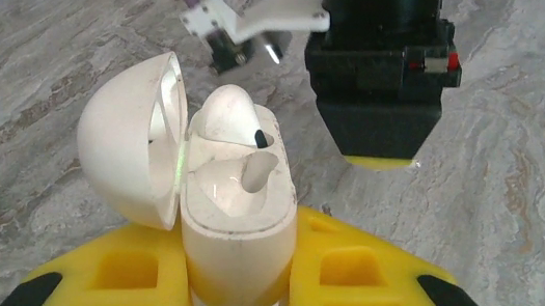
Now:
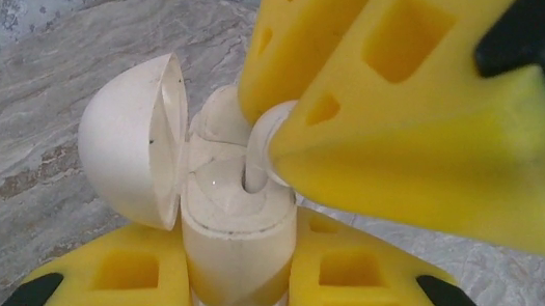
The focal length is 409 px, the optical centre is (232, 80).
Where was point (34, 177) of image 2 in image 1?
[47, 107]
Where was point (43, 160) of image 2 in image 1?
[52, 91]
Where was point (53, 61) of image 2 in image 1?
[49, 5]
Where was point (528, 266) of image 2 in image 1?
[531, 100]
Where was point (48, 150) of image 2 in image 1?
[56, 82]
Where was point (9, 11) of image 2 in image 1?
out of view
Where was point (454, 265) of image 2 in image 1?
[455, 112]
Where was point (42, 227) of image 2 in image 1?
[60, 145]
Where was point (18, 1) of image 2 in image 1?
out of view
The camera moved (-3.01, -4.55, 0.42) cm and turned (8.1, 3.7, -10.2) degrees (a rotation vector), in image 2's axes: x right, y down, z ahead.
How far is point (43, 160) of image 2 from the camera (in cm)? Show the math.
Same point in image 1: (52, 91)
Lens distortion: small
With the camera's turn undone = (52, 91) rotated by (-8.1, -3.7, 10.2) degrees = (14, 114)
Disparity in y = 114 − 160 = -46 px
Pixels from centre = 114 − 80 = 34 px
Depth = (focal length × move down − pixels from centre × move ahead) / disparity = (409 × (-4.55) − 34 × 0.42) / (-46) = (-1860.95 − 14.28) / (-46) = -1875.23 / (-46) = 40.8 cm
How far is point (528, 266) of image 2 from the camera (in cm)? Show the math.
Same point in image 1: (531, 100)
Lens distortion: small
With the camera's turn undone = (531, 100) rotated by (-8.1, -3.7, 10.2) degrees = (486, 206)
Disparity in y = 206 − 266 = -60 px
Pixels from centre = 206 − 80 = 126 px
Depth = (focal length × move down − pixels from centre × move ahead) / disparity = (409 × (-4.55) − 126 × 0.42) / (-60) = (-1860.95 − 52.92) / (-60) = -1913.87 / (-60) = 31.9 cm
